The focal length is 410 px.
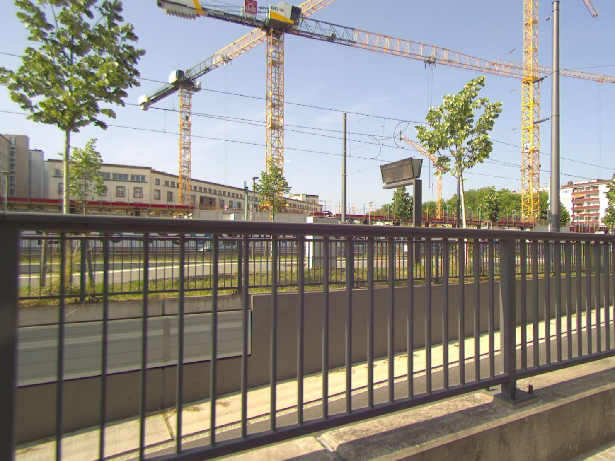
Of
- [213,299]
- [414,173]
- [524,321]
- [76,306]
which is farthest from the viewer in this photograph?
[414,173]

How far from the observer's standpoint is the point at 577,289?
287 centimetres

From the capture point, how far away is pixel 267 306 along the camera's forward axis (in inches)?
301

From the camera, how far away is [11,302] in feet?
20.7

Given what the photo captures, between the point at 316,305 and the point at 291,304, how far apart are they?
548 millimetres

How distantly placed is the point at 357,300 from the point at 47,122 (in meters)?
6.62

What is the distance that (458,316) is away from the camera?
995 centimetres

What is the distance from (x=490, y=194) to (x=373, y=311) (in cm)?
2969

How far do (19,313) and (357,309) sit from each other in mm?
5674

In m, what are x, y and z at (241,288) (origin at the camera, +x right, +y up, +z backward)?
(-1.32, -1.13, -8.36)

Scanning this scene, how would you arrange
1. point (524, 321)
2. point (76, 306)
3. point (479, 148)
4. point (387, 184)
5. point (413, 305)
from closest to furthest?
point (76, 306), point (413, 305), point (524, 321), point (479, 148), point (387, 184)

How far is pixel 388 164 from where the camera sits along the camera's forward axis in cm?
1350

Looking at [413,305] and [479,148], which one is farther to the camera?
[479,148]

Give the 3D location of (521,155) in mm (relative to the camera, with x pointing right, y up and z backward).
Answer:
(39559, 13299, -72598)

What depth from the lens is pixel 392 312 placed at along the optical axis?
8.89m

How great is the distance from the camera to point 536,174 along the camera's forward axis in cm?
7214

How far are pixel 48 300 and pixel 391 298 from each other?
6.28 meters

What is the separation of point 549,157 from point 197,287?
13055 mm

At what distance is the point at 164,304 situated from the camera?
693 centimetres

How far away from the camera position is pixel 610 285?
3110mm

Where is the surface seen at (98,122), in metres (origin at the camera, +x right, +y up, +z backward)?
(-3.77, 1.87, -7.75)

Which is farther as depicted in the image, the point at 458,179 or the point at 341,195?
the point at 341,195
